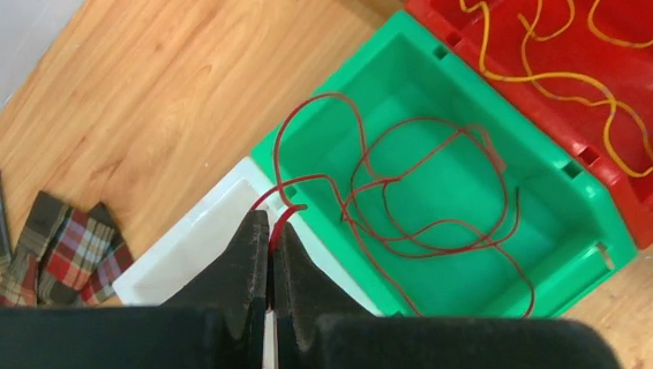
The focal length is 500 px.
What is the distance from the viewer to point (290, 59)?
1.239 feet

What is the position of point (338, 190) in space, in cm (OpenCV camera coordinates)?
(0.7, 0.4, 35.1)

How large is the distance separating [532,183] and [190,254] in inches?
8.48

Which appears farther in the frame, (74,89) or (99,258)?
(74,89)

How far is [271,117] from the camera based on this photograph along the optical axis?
375 millimetres

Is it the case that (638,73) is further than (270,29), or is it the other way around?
(270,29)

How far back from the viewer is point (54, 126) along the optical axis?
1.374 ft

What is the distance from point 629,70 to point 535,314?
163mm

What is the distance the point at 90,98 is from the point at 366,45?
0.864ft

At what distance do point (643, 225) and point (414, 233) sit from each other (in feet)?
0.41

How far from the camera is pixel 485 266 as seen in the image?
0.33m

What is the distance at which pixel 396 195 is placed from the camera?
0.34 m

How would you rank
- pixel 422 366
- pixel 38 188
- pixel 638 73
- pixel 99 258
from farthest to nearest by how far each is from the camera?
pixel 38 188 > pixel 99 258 > pixel 638 73 > pixel 422 366

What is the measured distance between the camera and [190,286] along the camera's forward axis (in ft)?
0.30

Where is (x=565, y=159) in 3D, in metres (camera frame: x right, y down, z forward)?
(0.115, -0.012, 0.254)

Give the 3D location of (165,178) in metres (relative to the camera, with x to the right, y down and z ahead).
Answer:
(-0.129, -0.005, 0.389)

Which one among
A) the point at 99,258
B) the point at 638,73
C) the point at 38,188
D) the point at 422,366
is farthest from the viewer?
the point at 38,188

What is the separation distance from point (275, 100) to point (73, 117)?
18.8 cm

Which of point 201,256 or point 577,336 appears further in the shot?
point 201,256

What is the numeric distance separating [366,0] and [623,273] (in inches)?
9.43

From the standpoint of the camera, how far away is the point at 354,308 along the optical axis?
8.4 centimetres

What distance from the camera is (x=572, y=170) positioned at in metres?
0.26

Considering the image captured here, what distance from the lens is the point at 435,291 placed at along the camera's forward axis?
332 mm
